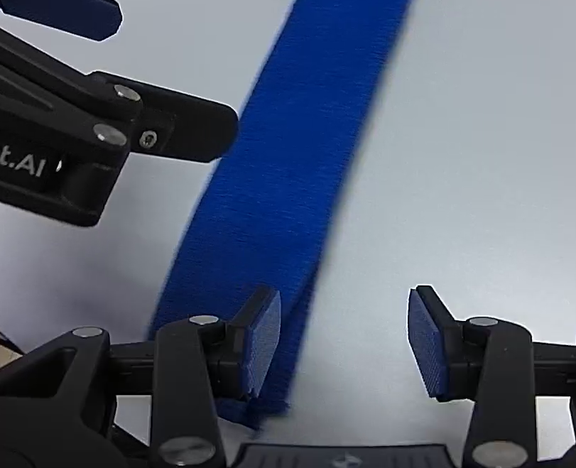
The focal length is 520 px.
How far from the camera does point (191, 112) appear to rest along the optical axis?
0.132m

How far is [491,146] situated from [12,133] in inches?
8.65

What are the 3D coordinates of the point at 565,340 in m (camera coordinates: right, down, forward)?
(0.116, 0.048, 0.201)

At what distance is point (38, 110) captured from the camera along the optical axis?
93mm

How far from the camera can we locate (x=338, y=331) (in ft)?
0.769

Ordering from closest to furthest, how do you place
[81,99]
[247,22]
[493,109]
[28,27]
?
[81,99]
[493,109]
[247,22]
[28,27]

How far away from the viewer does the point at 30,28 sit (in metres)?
0.418

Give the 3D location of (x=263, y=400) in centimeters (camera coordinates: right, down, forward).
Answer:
(-1.2, 7.3, 22.6)

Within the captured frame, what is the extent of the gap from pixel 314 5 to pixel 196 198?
0.135 m

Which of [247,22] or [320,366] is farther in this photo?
[247,22]

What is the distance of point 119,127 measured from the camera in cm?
10.8

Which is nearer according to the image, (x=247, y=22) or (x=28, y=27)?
(x=247, y=22)

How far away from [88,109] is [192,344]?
0.053m

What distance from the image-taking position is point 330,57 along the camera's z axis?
28.0 centimetres

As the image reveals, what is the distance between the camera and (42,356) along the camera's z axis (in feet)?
0.276

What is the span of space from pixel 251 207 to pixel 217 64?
0.120m

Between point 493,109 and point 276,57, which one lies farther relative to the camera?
point 276,57

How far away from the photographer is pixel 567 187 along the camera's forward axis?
226 mm

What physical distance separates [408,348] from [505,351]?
14.1cm

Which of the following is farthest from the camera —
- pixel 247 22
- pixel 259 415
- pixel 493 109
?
pixel 247 22

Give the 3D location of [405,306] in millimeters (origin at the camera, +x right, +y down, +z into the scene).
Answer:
(51, 33, 230)

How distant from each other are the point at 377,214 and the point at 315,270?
39 millimetres

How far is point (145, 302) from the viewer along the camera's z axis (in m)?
0.270
